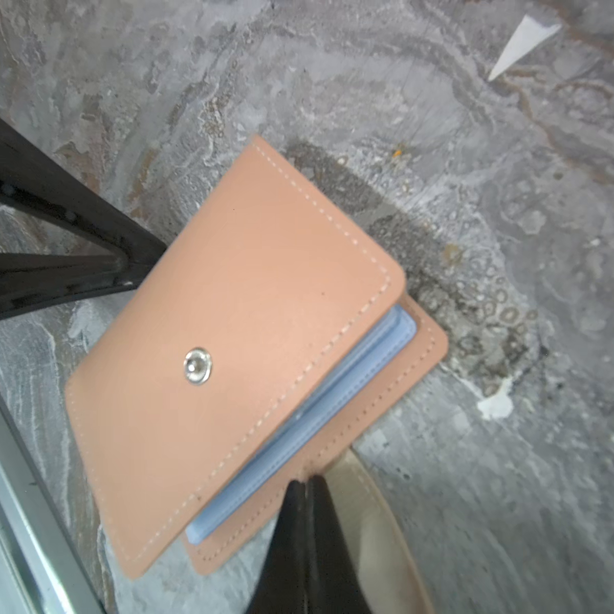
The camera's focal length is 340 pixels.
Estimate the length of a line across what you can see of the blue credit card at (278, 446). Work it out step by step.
Physical size ≈ 9.1 cm
Edge pixels: (188, 537), (409, 316)
Size in the image = sqrt((409 - 188)^2 + (537 - 316)^2) = 313 px
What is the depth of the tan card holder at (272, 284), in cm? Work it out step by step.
Physical size ≈ 10.4 cm
Edge pixels: (100, 511), (362, 231)
Size in the image = sqrt((362 - 100)^2 + (511 - 231)^2) = 383 px
Distance from the camera = focal length * physical size / size in the image = 340 * 10.4 / 383 = 9.2 cm
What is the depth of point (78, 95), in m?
0.17
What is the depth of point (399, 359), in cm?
9.3
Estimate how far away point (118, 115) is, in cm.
15.5
